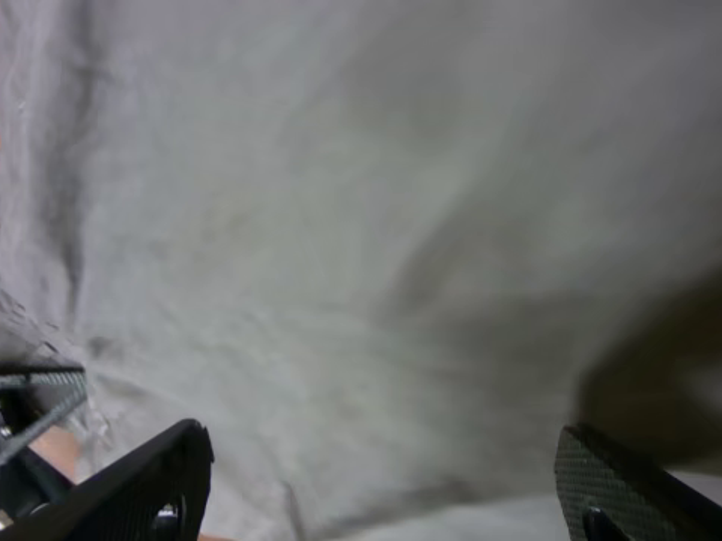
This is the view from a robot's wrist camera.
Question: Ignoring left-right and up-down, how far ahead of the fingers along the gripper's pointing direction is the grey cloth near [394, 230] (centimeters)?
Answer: 7.0

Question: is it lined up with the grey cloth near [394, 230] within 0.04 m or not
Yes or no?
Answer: Yes

